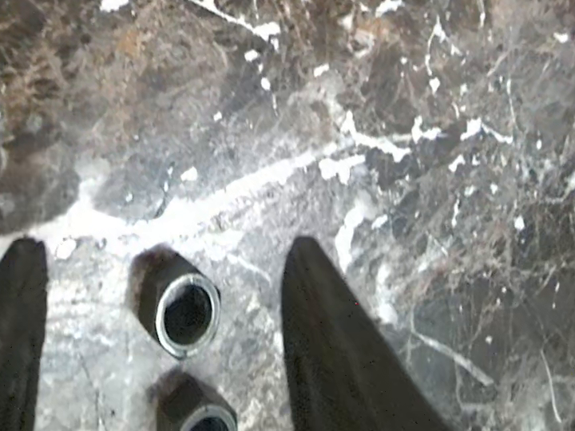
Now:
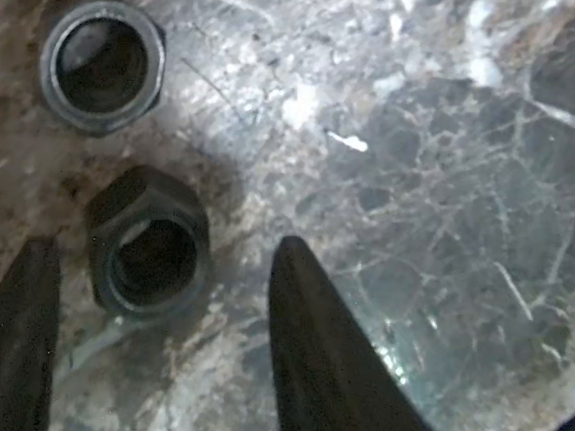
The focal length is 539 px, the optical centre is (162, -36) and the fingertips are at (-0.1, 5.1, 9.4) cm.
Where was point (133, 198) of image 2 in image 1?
[196, 404]
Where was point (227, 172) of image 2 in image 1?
[240, 384]
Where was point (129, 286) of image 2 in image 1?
out of view
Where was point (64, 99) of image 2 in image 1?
[166, 335]
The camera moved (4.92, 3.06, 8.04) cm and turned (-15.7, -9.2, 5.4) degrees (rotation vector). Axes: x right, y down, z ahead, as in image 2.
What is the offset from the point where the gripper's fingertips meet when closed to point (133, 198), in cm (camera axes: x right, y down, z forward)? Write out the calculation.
Match in image 1: (196, 404)
Lens distortion: small
With the camera's turn undone = (196, 404) rotated by (15.7, 9.2, -5.4) degrees = (302, 198)
Disparity in x = 302 - 133 = 169 px
Pixels from centre = 302 - 162 = 140 px
Depth = (focal length · move right - pixels from centre · move ahead) / disparity = (539 · 4.92 - 140 · 8.04) / 169 = (2651.88 - 1125.6) / 169 = 1526.28 / 169 = 9.0 cm
Right of the camera ≈ -0.5 cm
Down from the camera ≈ 3.6 cm
Offset = (right, down, depth) - fingertips = (-0.5, 3.6, 9.0) - (-0.1, 5.1, 9.4) = (-0.4, -1.5, -0.4) cm
Between the fingers? maybe
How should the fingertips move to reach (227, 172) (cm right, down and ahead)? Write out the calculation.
Match in image 1: (240, 384)
Lens distortion: small
With the camera's turn undone = (240, 384) rotated by (15.7, 9.2, -5.4) degrees = (342, 184)
Disparity in x = 342 - 227 = 115 px
Pixels from centre = 342 - 162 = 180 px
Depth = (focal length · move right - pixels from centre · move ahead) / disparity = (539 · 4.92 - 180 · 8.04) / 115 = (2651.88 - 1447.2) / 115 = 1204.68 / 115 = 10.5 cm
Right of the camera ≈ 1.3 cm
Down from the camera ≈ 3.8 cm
Offset = (right, down, depth) - fingertips = (1.3, 3.8, 10.5) - (-0.1, 5.1, 9.4) = (1.4, -1.3, 1.1) cm
Between the fingers? maybe
